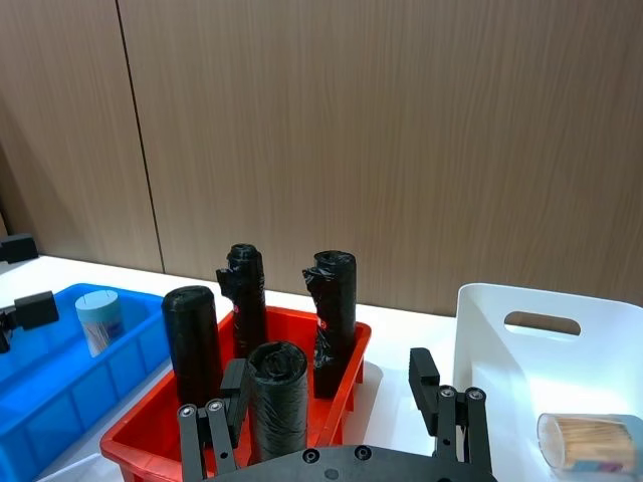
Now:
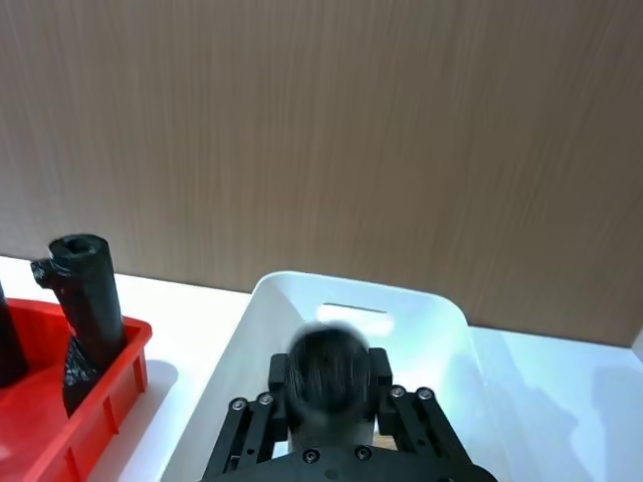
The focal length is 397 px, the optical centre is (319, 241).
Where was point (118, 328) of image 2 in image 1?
[353, 326]
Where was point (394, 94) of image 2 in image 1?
[564, 132]
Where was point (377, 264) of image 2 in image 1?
[546, 283]
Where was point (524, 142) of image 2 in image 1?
out of view
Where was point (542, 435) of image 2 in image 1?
out of view
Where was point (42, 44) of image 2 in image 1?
[274, 120]
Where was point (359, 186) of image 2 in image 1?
[530, 212]
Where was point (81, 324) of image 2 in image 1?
[333, 319]
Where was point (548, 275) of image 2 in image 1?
out of view
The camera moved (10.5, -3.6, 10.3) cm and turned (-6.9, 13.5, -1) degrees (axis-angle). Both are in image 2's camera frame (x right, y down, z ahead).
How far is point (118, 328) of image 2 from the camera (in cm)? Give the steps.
Match in image 1: (353, 326)
Lens distortion: small
Corrected for the turn = (353, 326) rotated by (6.9, -13.5, 1) degrees = (258, 277)
Shift in x = 258 - 118 = 140 px
Pixels from centre = 258 - 319 = -61 px
Depth = (focal length * move right - pixels from centre * move ahead) / shift = (397 * 10.5 - (-61) * 10.3) / 140 = (4168.5 - (-628.3)) / 140 = 4796.8 / 140 = 34.3 cm
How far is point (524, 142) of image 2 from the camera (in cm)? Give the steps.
Match in image 1: out of view, so can't triangulate
Depth ~ 41.2 cm
